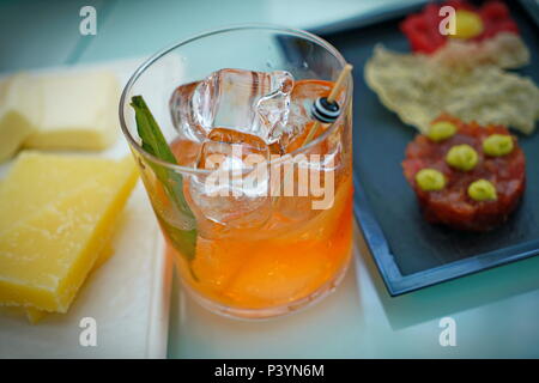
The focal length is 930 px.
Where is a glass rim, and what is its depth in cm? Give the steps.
Pixel: (217, 32)
Edge pixels: (119, 109), (351, 76)
Apparent span = √((351 - 119)² + (109 - 76)²) = 234 px
True span ≈ 8.7 cm
Distance = focal length × true span / apparent span = 930 × 8.7 / 234 = 34.6 cm
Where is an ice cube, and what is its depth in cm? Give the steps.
Pixel: (234, 104)
Edge pixels: (170, 109), (289, 98)
Apparent span = √((289 - 170)² + (109 - 98)²) = 120 px
True span ≈ 4.4 cm
Distance = focal length × true span / apparent span = 930 × 4.4 / 120 = 34.1 cm
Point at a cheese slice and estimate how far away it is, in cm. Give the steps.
Pixel: (77, 111)
Edge pixels: (25, 146), (119, 84)
Apparent span = √((119 - 25)² + (146 - 84)²) = 113 px
True span ≈ 5.2 cm
Distance = focal length × true span / apparent span = 930 × 5.2 / 113 = 42.8 cm
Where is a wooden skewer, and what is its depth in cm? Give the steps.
Pixel: (329, 99)
Edge pixels: (303, 145), (349, 64)
Apparent span = √((349 - 303)² + (145 - 64)²) = 93 px
True span ≈ 3.2 cm
Distance = focal length × true span / apparent span = 930 × 3.2 / 93 = 32.0 cm
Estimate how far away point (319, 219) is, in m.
0.332
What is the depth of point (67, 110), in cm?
43.2
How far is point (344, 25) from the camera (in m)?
0.468
